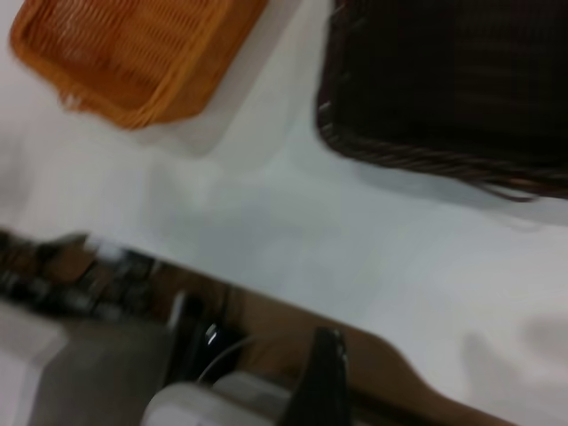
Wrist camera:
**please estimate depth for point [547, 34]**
0.40 m

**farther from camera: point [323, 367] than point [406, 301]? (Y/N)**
N

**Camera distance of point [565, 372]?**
0.37 m

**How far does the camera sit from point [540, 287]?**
0.38 m

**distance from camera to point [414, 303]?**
0.42 m

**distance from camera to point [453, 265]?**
0.41 m

